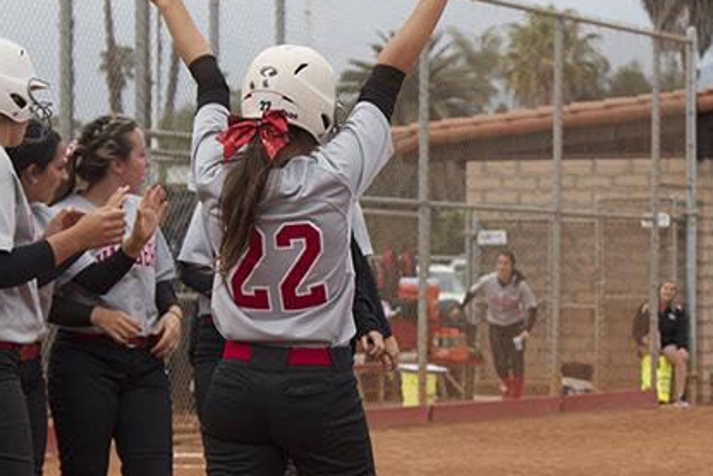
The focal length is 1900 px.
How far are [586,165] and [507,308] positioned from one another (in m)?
3.18

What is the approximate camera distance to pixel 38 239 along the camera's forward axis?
590 cm

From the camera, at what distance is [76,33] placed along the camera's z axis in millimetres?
13948

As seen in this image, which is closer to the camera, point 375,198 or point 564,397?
point 375,198

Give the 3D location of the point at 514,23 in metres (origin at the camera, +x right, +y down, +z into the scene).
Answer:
(1.73, -2.35, 20.88)

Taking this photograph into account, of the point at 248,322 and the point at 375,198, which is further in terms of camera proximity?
the point at 375,198

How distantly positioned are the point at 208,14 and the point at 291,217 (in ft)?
35.8

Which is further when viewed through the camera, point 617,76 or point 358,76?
point 617,76

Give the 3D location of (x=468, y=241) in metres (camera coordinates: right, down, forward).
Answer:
(1.22, 0.04, 20.79)

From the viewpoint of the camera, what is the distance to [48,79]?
13733 mm

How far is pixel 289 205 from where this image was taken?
5291 millimetres

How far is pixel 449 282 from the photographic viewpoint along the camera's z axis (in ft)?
73.3

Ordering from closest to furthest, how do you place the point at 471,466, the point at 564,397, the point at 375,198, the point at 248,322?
the point at 248,322 → the point at 471,466 → the point at 375,198 → the point at 564,397

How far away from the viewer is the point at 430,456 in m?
16.0

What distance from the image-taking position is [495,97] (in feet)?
66.0

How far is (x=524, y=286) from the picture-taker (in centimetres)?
2093

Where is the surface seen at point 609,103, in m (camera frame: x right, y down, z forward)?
(3.05, -1.62, 23.03)

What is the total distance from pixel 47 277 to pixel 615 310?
58.8 ft

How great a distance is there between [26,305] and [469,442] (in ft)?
39.8

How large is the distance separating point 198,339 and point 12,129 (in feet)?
7.03

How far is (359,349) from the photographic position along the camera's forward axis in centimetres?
685

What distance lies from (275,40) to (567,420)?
6.07m

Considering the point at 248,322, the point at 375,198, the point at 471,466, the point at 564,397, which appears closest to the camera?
the point at 248,322
